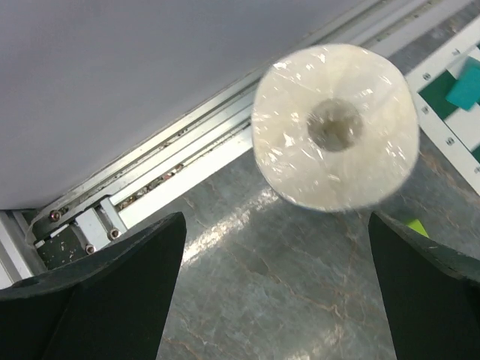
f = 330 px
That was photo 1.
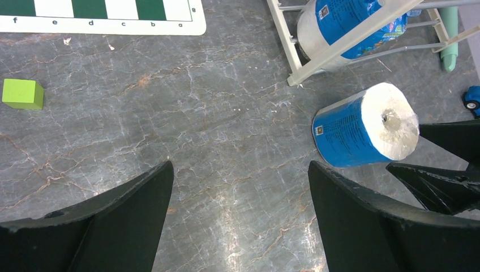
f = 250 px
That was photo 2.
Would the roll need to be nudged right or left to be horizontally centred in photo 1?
Left.

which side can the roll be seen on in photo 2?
Right.

